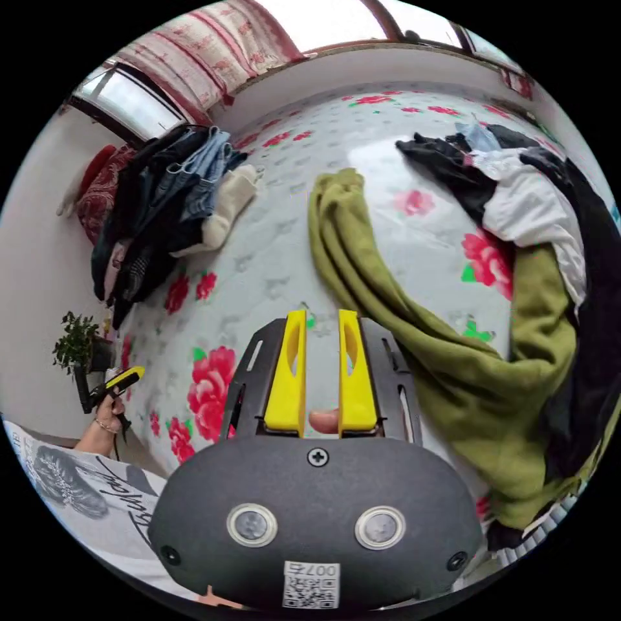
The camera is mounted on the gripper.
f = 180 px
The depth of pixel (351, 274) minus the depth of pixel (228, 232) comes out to -24.5 cm.
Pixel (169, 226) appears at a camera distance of 39.7 cm.
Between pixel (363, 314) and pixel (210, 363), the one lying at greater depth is pixel (210, 363).
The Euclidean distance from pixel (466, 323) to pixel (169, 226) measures 71.8 cm.
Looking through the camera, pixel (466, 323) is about 21.5 cm away.
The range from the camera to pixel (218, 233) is 47.0 cm.
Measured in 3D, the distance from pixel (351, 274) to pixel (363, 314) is 6.4 cm.
